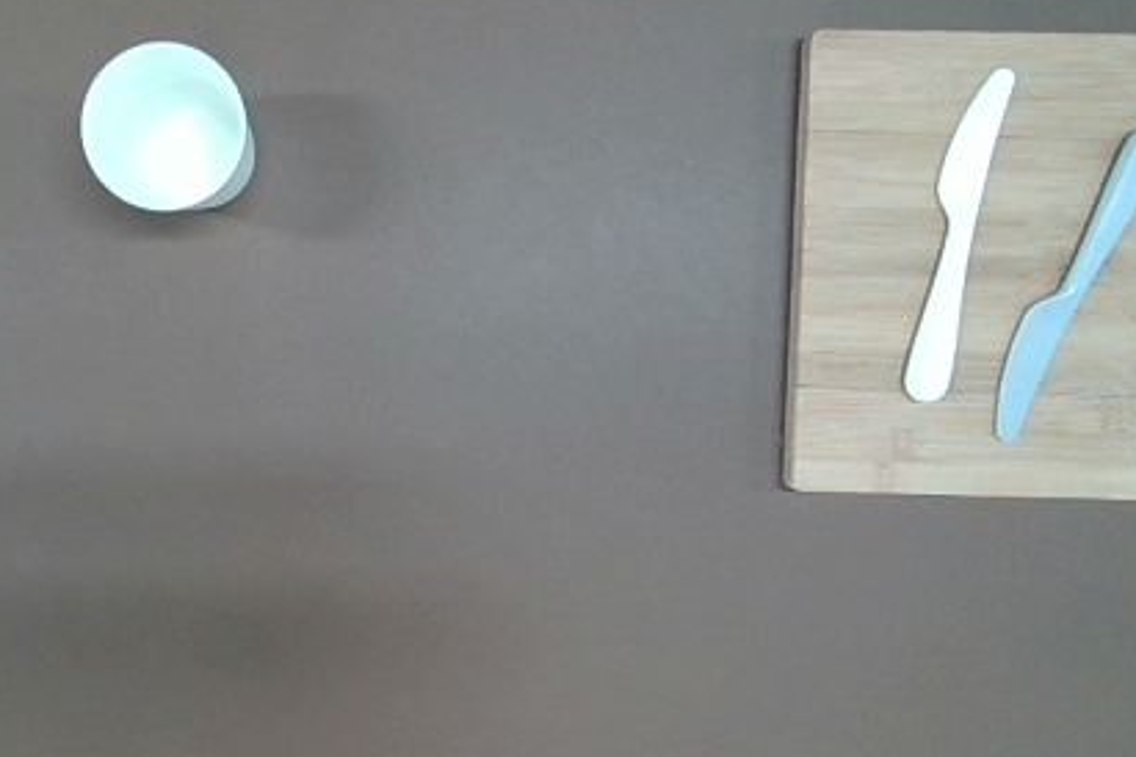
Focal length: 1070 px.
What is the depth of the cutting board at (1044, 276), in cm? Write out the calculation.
Real size ≈ 23.7 cm
Opposite edges: (1040, 496), (1049, 35)
Size in the image = sqrt((1049 - 1040)^2 + (496 - 35)^2) = 461 px
Depth = focal length * real size / size in the image = 1070 * 23.7 / 461 = 55.0 cm
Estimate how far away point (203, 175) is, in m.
0.53
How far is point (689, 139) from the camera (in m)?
0.56
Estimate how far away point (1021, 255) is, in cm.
54.8
